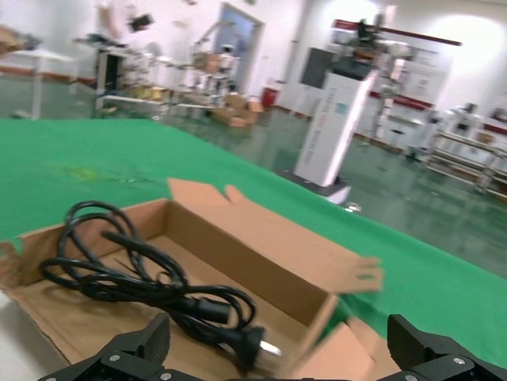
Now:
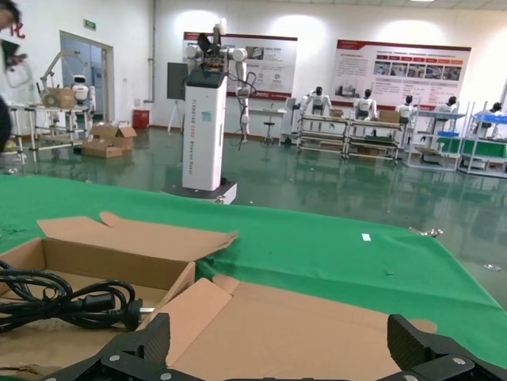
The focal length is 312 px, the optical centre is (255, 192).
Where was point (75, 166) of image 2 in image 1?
[202, 127]
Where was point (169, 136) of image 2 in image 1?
[290, 119]
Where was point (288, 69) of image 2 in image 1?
[439, 77]
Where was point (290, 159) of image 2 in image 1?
[409, 176]
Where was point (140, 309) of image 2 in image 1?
[261, 343]
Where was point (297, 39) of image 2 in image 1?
[461, 44]
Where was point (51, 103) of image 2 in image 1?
[199, 66]
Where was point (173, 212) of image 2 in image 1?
[299, 207]
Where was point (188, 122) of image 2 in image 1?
[319, 110]
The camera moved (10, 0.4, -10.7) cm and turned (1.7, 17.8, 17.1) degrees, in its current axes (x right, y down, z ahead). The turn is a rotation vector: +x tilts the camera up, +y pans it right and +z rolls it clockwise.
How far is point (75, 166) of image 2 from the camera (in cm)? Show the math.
Match in image 1: (202, 127)
Lens distortion: small
With the camera's turn undone = (202, 127) rotated by (-1.7, -17.8, -17.1) degrees = (77, 165)
Disparity in x = 77 − 75 = 2 px, too small to triangulate
Depth ≈ 401.5 cm
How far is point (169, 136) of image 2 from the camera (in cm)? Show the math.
Match in image 1: (290, 119)
Lens distortion: small
With the camera's turn undone = (290, 119) rotated by (-1.7, -17.8, -17.1) degrees = (171, 134)
Disparity in x = 171 − 169 = 2 px, too small to triangulate
Depth ≈ 650.3 cm
